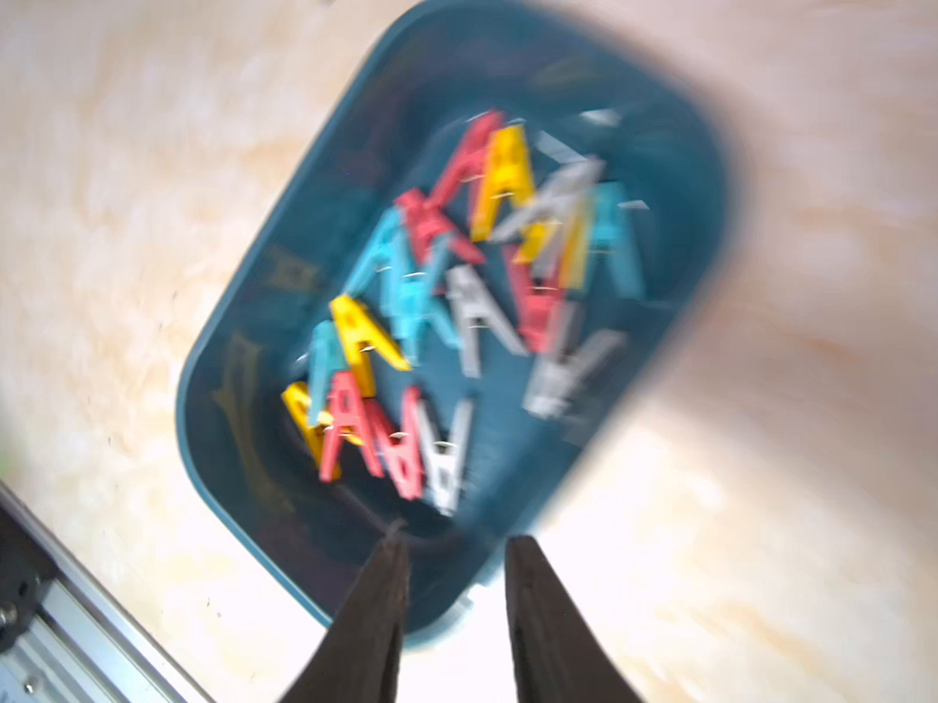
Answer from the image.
aligned with the blue pin at pixel x=328, y=357 within 30 millimetres? Write 1 for yes and 0 for no. -> 0
how much do we shift the wrist sideways to center the fingers on the red clothespin at pixel x=535, y=299
No need to be exact. Answer in a sentence. -> In the left-right direction, the red clothespin at pixel x=535, y=299 is displaced from the claw by 41 millimetres to the right.
Find the gripper displacement, left-right and up-down in the camera view, that aligns it with the grey clothespin at pixel x=476, y=311. No need to be exact. Answer in a sentence. -> Lining the jaws up with the grey clothespin at pixel x=476, y=311 requires a translation of 10 millimetres to the right and 8 millimetres up.
Along the gripper's own up/down axis, how far is the red clothespin at pixel x=535, y=299 from the gripper's pointing line? No need to be exact. Answer in a sentence. -> According to the wrist camera, the red clothespin at pixel x=535, y=299 sits relative to the claw's center line at 17 millimetres up.
In order to align with the yellow clothespin at pixel x=363, y=335, should the arm translate left or right? Answer in a sentence. -> The yellow clothespin at pixel x=363, y=335 lies to the gripper's left.
Going 60 millimetres along the direction the fingers point: short of the blue pin at pixel x=328, y=357 still? Write 1 for yes and 0 for no. -> 1
